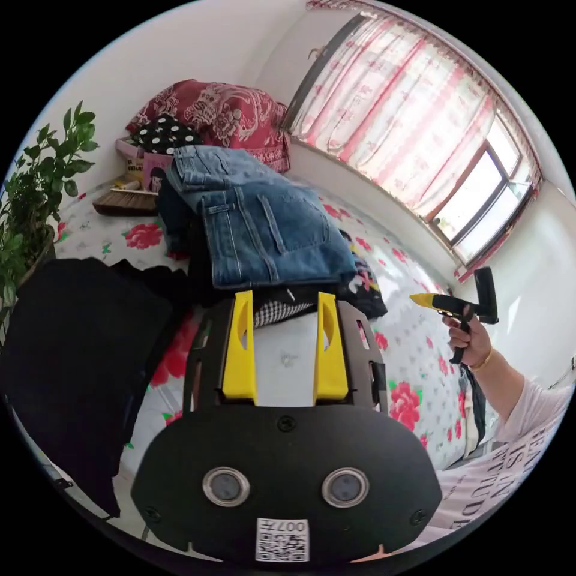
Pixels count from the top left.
| camera-to-spot at (423, 195) distance | 140.0 centimetres |
| the spot at (165, 413)-to-spot at (213, 159) depth gap | 15.3 centimetres |
| depth of the spot at (183, 339) | 35.8 centimetres |
| the spot at (169, 397) camera range | 26.7 centimetres |
| further back: the spot at (390, 286) or the spot at (249, 414) | the spot at (390, 286) |
| distance between the spot at (249, 414) and the spot at (183, 339) | 40.2 centimetres |
